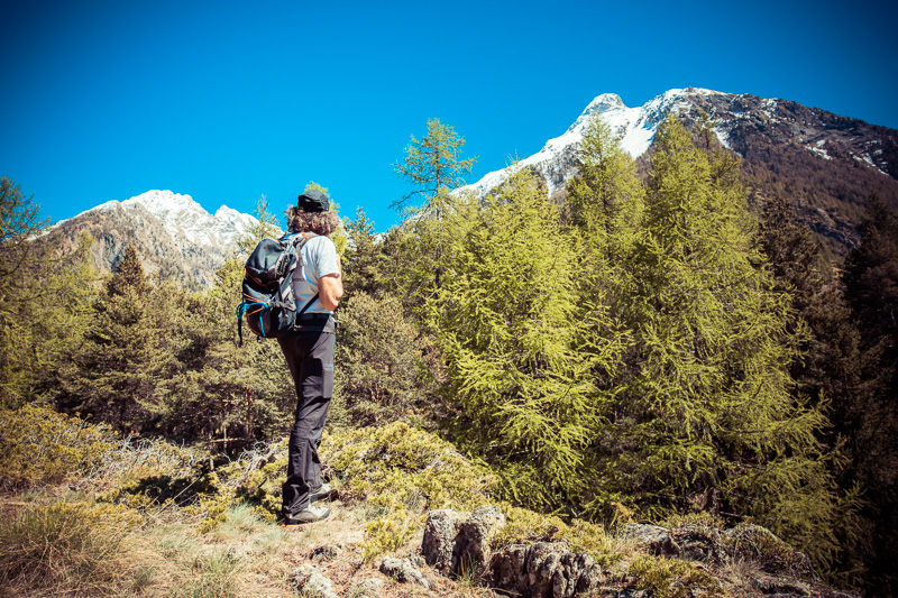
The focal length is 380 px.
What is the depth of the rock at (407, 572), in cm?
245.3
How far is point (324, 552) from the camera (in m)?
2.606
